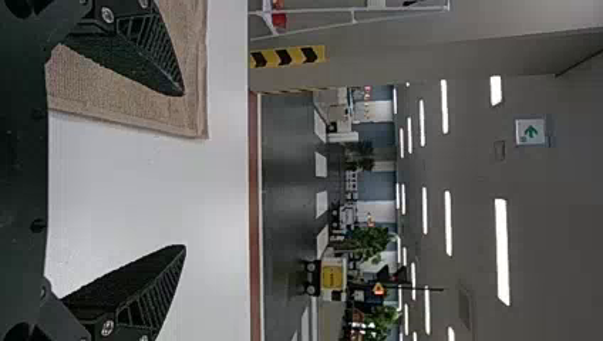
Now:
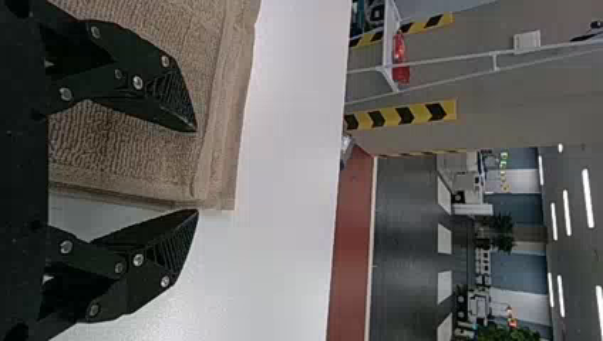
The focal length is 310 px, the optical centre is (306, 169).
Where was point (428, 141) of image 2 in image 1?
[304, 80]
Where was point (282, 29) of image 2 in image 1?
[214, 34]
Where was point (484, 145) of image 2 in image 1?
[349, 84]
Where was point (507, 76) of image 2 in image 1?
[362, 28]
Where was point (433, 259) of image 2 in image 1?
[312, 182]
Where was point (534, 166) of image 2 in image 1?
[390, 98]
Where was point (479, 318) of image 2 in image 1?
[348, 225]
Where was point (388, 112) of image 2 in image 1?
[270, 54]
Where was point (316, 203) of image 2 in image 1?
[238, 136]
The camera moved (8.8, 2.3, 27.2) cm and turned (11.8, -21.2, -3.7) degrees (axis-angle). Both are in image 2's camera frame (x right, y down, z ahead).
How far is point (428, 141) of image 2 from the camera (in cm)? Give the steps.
Match in image 1: (304, 80)
Lens distortion: small
With the camera's turn undone = (304, 80) rotated by (-11.8, 21.2, 3.7) degrees = (426, 147)
Shift in y = 147 - 141 = 6 px, too small to triangulate
Depth by eye ≈ 231.5 cm
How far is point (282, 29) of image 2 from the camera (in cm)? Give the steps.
Match in image 1: (214, 34)
Lens distortion: small
With the camera's turn undone = (214, 34) rotated by (-11.8, 21.2, 3.7) degrees = (340, 107)
Shift in y = 107 - 29 = 78 px
Pixels from centre = 107 - 169 = -62 px
Depth = (focal length × move down - pixels from centre × move ahead) / shift = (310 × 2.3 - (-62) × 27.2) / 78 = (713 - (-1686.4)) / 78 = 2399.4 / 78 = 30.8 cm
